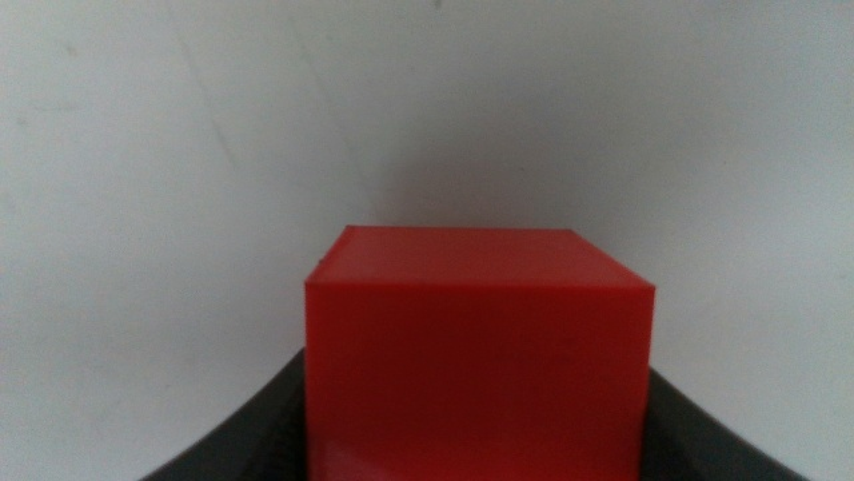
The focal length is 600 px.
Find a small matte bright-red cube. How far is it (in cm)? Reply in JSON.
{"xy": [478, 326], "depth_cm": 9.2}
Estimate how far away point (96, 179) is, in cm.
14.0
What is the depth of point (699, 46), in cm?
14.5
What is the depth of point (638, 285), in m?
0.095
